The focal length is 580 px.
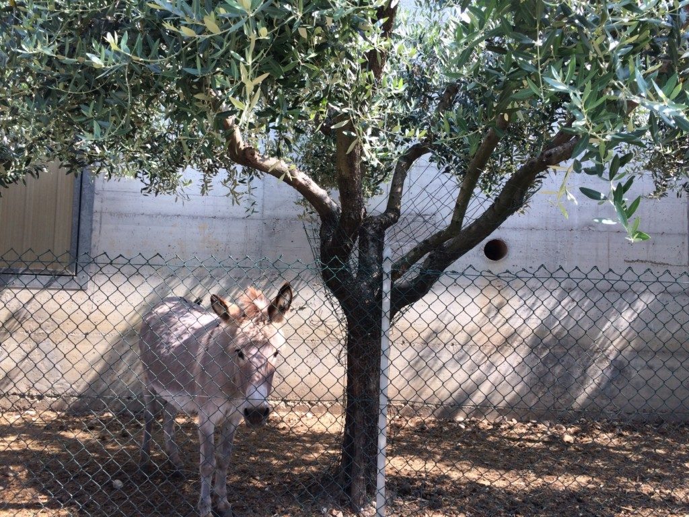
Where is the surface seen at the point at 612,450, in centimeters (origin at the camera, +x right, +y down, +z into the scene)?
(245, 175, 532)

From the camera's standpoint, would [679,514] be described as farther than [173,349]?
No

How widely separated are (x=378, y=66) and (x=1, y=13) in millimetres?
1911

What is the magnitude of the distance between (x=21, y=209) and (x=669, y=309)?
276 inches

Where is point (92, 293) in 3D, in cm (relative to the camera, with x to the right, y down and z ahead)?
(-263, 36, 609)

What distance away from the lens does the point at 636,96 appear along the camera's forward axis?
6.41 feet

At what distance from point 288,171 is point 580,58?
5.29 ft

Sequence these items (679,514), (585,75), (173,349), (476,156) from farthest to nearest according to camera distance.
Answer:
1. (173,349)
2. (679,514)
3. (476,156)
4. (585,75)

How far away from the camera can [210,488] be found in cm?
404

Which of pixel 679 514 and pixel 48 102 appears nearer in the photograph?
pixel 48 102

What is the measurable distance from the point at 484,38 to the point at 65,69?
1.84 meters

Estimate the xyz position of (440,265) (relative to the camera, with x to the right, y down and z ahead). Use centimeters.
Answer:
(63, 5, 381)

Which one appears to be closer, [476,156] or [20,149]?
[476,156]

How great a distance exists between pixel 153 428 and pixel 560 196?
473cm

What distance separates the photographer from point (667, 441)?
5625 mm

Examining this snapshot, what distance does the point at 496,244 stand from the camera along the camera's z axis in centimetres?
653

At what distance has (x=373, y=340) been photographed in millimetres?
3795

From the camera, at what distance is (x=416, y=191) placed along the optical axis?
642cm

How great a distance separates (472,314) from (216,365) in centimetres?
320

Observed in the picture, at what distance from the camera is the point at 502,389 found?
622 centimetres

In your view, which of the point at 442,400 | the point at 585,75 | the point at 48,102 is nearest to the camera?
the point at 585,75

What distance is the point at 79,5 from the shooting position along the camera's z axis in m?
2.67

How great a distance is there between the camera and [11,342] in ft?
19.9
